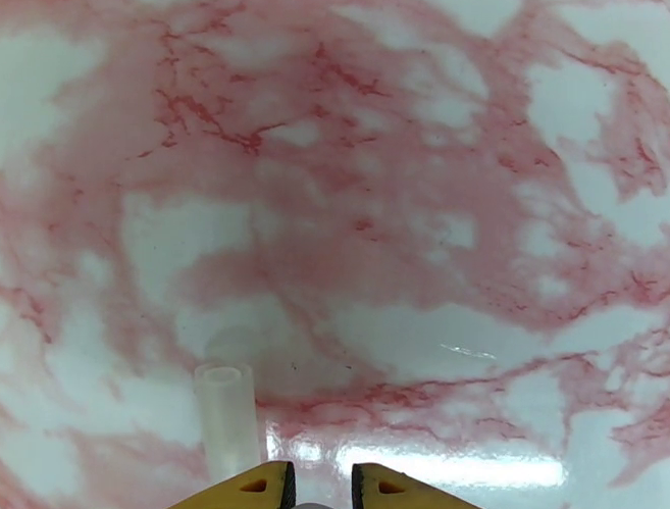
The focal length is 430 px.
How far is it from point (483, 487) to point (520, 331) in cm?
5.2

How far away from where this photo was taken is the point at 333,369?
0.109m

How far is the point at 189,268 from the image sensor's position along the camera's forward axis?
4.18 inches

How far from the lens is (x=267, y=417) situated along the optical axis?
112 mm

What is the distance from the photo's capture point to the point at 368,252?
105 millimetres

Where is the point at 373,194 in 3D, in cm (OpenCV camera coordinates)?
(0.9, -1.4, 10.3)

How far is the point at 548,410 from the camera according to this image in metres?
0.110

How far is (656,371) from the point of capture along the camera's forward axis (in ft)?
0.356

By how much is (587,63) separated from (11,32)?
18.1 cm

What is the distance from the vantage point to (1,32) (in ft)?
0.316

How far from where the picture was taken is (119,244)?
106mm

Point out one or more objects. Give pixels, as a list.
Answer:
- short clear tube (226,417)

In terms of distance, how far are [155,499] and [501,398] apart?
11.4cm

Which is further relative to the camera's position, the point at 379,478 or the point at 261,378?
the point at 261,378

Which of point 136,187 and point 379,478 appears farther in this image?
point 136,187

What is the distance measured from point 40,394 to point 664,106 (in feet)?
0.731

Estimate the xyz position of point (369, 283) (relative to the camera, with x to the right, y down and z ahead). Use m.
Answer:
(0.008, 0.007, 0.106)
